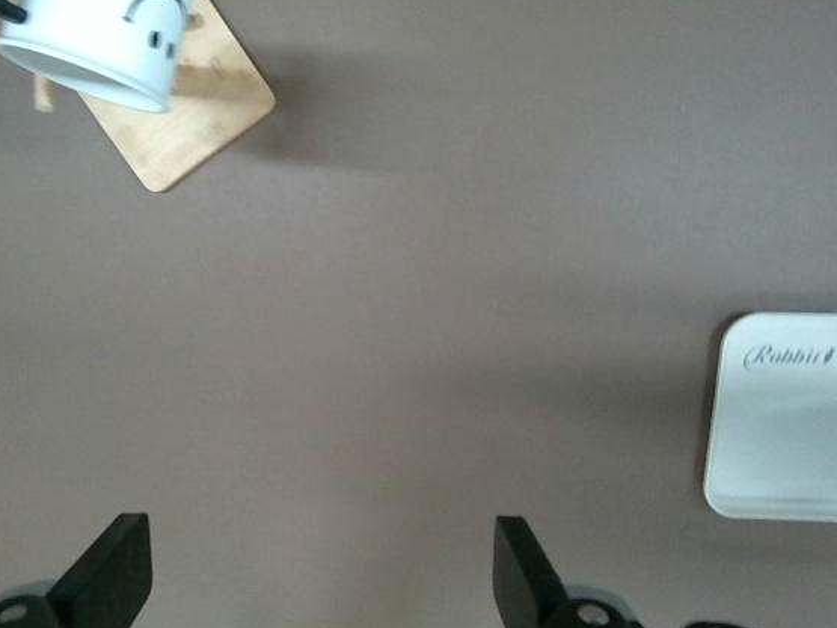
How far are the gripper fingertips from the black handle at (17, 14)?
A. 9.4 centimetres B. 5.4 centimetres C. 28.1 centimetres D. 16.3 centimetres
C
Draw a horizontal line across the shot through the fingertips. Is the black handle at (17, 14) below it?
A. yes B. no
B
